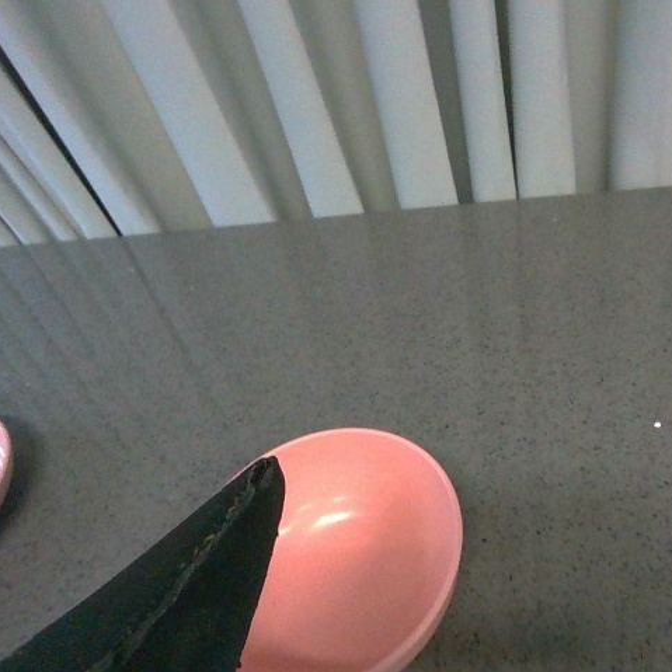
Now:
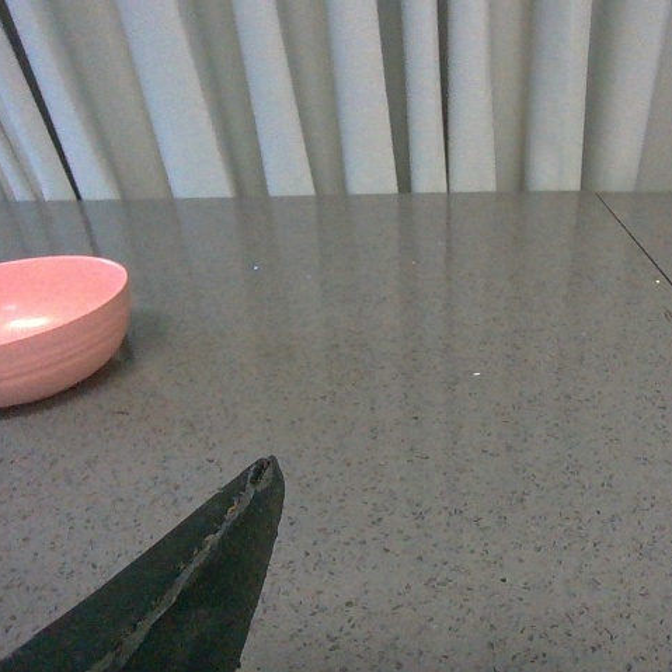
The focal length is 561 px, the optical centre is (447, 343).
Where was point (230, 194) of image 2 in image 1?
[271, 218]
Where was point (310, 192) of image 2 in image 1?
[359, 211]
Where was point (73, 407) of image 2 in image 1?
hidden
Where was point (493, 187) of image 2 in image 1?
[571, 189]
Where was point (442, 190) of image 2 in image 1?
[510, 196]
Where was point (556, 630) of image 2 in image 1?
out of view
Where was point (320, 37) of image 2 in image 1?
[351, 31]
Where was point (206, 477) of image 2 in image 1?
out of view
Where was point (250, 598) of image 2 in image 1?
on the gripper
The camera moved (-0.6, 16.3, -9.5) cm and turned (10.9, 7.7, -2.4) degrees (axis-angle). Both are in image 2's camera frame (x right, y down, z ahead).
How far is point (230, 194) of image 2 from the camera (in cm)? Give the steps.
In image 1: (271, 218)
Lens distortion: small
With the camera's turn undone = (271, 218) rotated by (-10.9, -7.7, 2.4) degrees = (193, 314)
Parallax in y = 314 - 194 = 120 px
Pixels from centre = 314 - 343 = -29 px
Depth = (focal length * move down - pixels from centre * move ahead) / parallax = (561 * 16.3 - (-29) * (-9.5)) / 120 = (9144.3 - 275.5) / 120 = 8868.8 / 120 = 73.9 cm
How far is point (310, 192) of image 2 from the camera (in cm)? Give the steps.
In image 1: (359, 211)
Lens distortion: small
With the camera's turn undone = (359, 211) rotated by (-10.9, -7.7, 2.4) degrees = (286, 313)
Parallax in y = 313 - 192 = 121 px
Pixels from centre = 313 - 343 = -30 px
Depth = (focal length * move down - pixels from centre * move ahead) / parallax = (561 * 16.3 - (-30) * (-9.5)) / 121 = (9144.3 - 285) / 121 = 8859.3 / 121 = 73.2 cm
